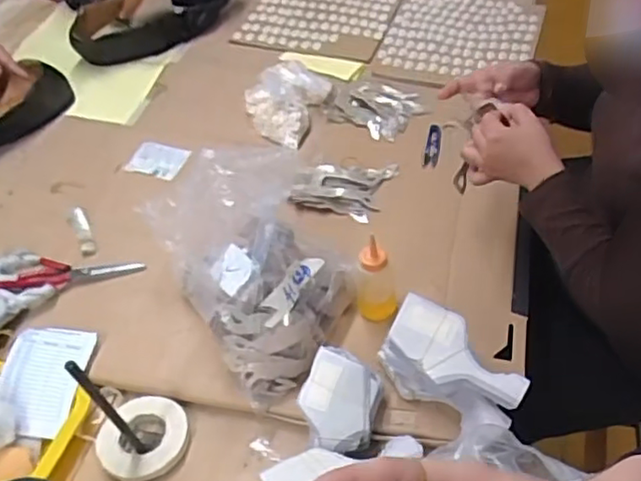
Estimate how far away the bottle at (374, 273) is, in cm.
86.5
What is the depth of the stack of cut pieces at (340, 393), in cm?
76.7
